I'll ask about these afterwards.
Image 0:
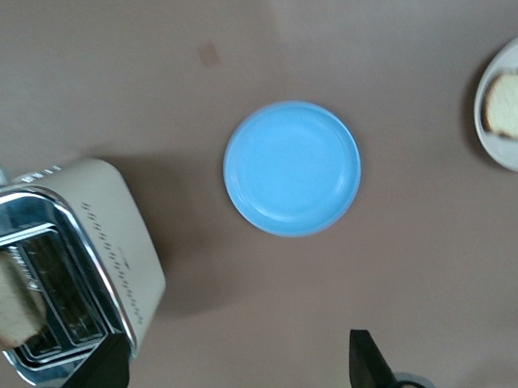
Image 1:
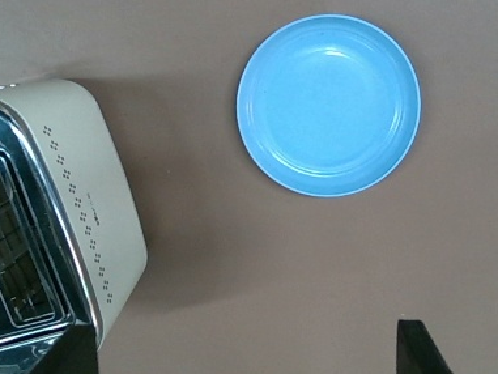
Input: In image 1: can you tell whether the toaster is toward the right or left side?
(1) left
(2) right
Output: (1)
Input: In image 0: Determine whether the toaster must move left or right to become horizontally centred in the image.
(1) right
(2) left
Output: (1)
